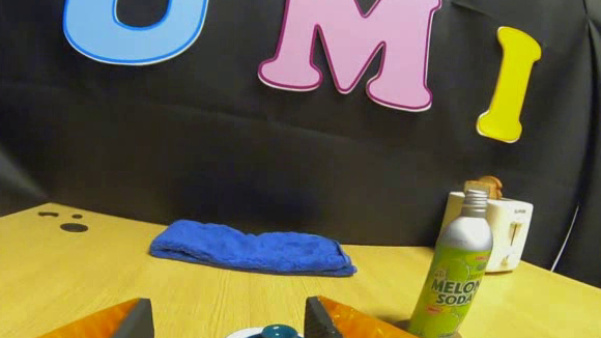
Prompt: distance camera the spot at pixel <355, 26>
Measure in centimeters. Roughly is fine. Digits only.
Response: 63

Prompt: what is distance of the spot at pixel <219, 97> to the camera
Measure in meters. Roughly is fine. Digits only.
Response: 0.62

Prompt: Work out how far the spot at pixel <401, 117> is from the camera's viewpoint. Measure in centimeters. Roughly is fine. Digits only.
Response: 69

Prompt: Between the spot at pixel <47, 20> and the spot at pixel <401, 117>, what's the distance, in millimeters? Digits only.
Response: 806

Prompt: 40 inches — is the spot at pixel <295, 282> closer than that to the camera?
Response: yes

